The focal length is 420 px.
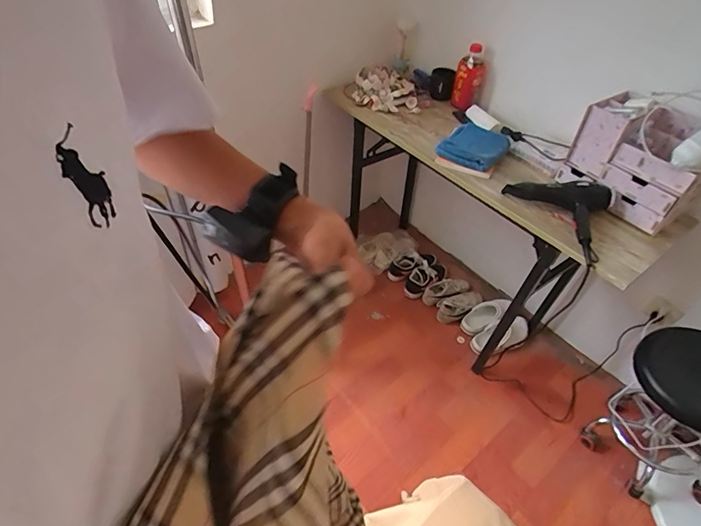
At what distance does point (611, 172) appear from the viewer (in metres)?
1.070

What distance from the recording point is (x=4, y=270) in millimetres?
179

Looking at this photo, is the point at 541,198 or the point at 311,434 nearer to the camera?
the point at 311,434

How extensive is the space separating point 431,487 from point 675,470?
71.3 cm

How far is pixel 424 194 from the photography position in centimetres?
189.0

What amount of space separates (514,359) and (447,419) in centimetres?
34.6

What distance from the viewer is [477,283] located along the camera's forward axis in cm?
183.5

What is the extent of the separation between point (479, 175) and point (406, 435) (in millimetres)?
882

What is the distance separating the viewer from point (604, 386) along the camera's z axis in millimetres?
1496

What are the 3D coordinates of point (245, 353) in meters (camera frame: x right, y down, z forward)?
(-0.077, 0.066, 0.308)

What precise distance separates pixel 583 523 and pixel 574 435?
0.836 feet

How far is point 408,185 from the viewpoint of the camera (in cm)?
201.9

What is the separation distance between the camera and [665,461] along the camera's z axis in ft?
4.007

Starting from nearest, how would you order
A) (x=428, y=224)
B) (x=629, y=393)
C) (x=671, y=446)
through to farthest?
(x=671, y=446) < (x=629, y=393) < (x=428, y=224)

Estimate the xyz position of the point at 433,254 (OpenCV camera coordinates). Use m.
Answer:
(0.394, -0.043, 1.984)

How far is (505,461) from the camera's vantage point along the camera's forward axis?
1.341m

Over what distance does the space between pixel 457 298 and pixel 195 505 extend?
60.72 inches

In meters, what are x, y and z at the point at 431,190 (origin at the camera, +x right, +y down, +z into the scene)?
(0.352, -0.313, 1.807)

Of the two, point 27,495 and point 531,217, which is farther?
point 531,217

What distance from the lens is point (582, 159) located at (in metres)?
1.121

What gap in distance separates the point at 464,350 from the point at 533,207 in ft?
2.341

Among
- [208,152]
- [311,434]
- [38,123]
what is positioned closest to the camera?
[38,123]

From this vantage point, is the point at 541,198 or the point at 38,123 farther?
the point at 541,198
